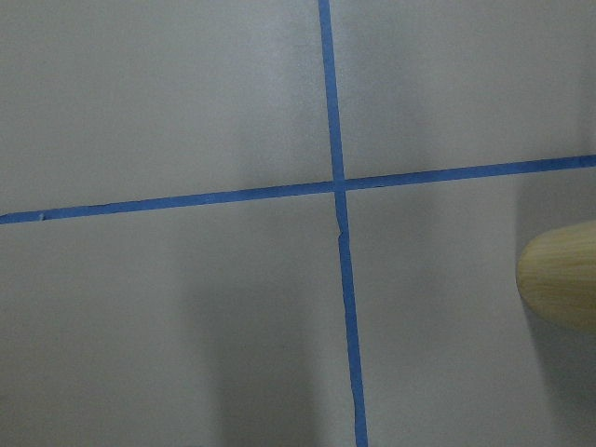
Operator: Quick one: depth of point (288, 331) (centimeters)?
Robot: Estimated at 38.3 cm.
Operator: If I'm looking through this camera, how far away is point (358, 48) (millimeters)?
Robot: That's 399 mm.
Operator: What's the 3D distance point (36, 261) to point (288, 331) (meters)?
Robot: That's roughly 0.253 m.
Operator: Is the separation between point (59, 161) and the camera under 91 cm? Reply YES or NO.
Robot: YES
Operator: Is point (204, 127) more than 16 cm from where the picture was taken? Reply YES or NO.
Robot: YES
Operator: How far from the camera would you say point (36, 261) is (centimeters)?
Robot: Point (36, 261) sits about 41.5 cm away.
